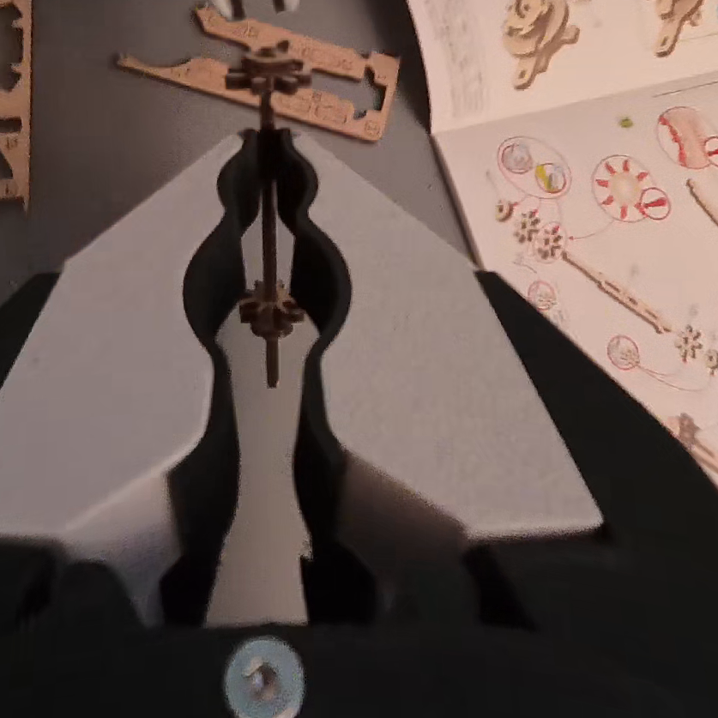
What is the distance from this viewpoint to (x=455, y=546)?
0.07 metres

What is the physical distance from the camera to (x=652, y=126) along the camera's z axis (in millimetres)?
229

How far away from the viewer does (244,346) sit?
0.628 ft

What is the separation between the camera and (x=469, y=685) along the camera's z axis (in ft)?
0.19

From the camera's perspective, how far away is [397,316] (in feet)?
0.30

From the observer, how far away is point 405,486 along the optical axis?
0.07 metres

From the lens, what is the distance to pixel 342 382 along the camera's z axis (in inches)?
3.24

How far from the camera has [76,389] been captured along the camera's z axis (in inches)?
3.06

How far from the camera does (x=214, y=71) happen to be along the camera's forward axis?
7.52 inches
